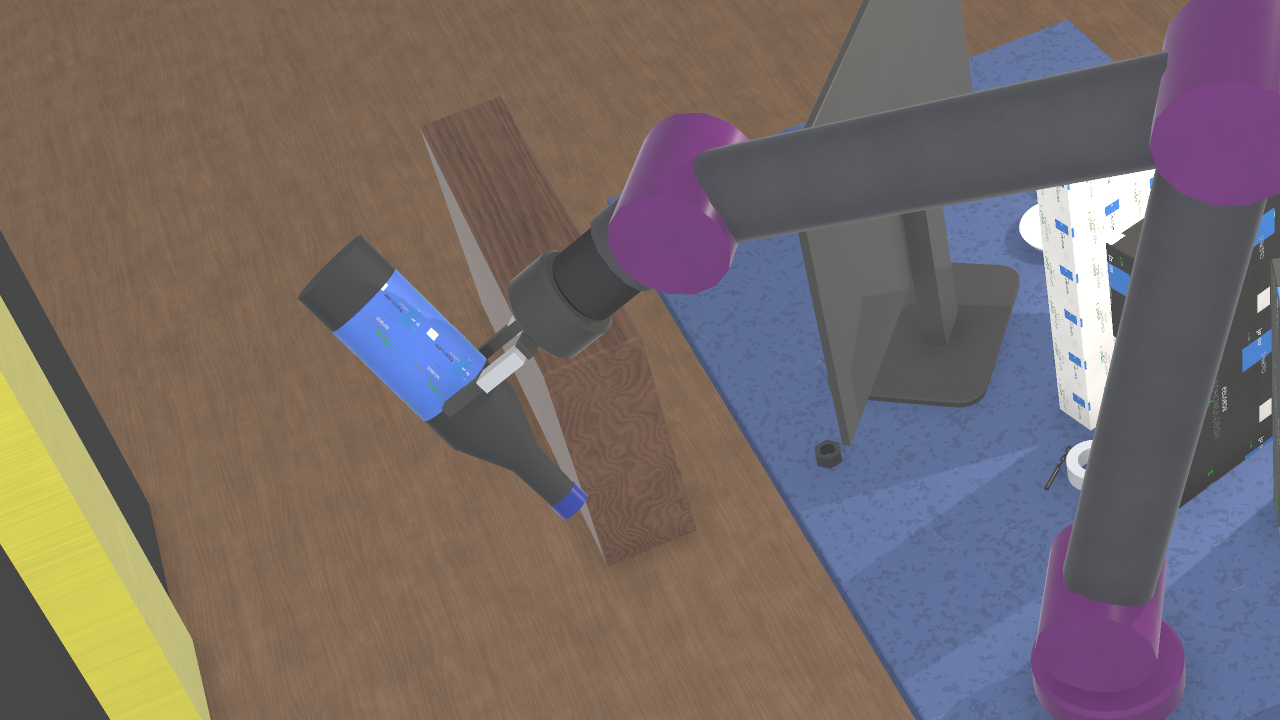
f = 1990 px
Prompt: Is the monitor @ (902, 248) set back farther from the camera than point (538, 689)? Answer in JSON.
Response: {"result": false}

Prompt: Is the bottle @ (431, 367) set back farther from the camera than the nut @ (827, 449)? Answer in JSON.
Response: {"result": false}

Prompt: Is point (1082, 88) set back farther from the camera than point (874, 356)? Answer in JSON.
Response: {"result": false}

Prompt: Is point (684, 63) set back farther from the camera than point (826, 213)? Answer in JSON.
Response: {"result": true}

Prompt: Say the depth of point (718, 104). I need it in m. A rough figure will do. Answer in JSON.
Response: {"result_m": 3.9}

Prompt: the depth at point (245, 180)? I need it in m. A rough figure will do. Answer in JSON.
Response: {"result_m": 4.0}

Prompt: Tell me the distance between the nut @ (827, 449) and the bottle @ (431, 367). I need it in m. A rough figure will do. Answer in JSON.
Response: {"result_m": 0.5}

